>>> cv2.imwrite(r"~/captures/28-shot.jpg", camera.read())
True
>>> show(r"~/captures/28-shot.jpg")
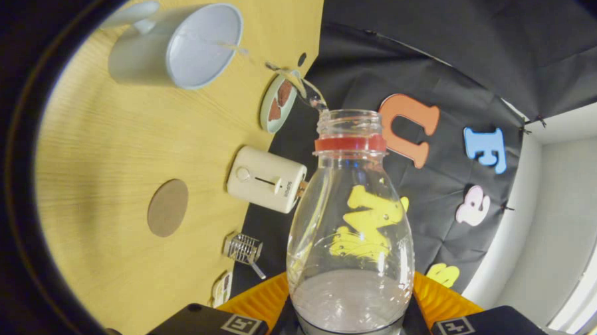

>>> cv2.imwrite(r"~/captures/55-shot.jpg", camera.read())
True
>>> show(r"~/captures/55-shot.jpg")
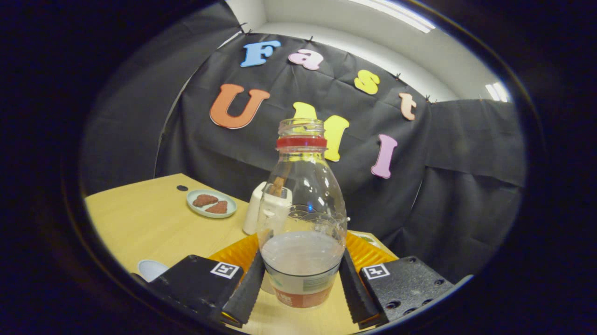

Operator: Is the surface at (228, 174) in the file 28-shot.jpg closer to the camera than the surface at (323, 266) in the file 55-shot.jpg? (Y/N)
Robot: N.
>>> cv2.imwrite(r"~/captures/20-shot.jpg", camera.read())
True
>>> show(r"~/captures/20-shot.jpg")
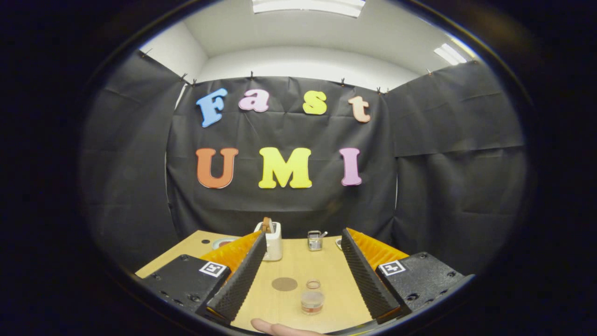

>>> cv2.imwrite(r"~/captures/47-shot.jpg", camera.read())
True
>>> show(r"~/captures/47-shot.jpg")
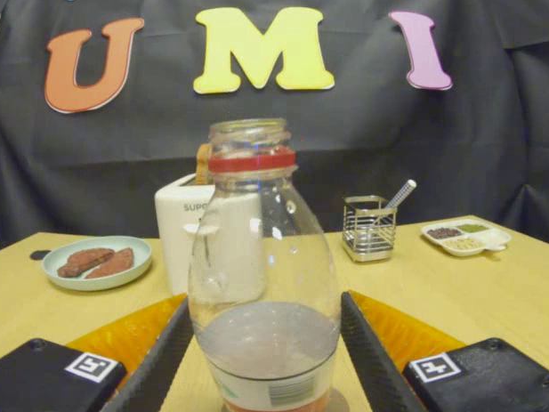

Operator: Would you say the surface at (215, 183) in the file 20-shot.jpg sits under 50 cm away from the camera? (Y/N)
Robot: N.
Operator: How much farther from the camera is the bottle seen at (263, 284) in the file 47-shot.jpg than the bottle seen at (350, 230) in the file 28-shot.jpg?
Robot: 2.8 cm.
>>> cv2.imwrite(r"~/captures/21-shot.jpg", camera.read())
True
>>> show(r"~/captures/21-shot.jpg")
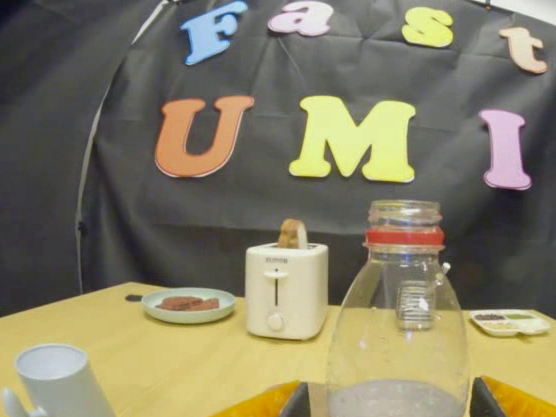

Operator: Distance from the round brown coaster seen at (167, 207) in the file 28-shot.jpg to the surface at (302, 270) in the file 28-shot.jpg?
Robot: About 28.2 cm.
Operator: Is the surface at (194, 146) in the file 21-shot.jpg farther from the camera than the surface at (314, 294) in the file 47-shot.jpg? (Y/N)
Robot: Y.
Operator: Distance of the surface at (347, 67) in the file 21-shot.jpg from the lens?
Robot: About 94.2 cm.
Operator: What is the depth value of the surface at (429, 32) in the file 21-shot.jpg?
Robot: About 92.3 cm.
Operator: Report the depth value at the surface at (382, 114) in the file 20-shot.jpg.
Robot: About 113.8 cm.
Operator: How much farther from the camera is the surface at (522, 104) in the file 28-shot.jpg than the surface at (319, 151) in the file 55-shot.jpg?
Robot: 63.7 cm.
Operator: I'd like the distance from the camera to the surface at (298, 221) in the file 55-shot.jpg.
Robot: About 7.8 cm.
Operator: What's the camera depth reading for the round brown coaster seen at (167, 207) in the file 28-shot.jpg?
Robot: About 28.0 cm.
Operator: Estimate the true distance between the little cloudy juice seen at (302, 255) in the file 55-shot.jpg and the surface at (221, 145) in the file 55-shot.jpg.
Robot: About 80.4 cm.
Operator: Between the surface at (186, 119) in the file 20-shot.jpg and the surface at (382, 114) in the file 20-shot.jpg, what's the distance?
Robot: About 166.9 cm.
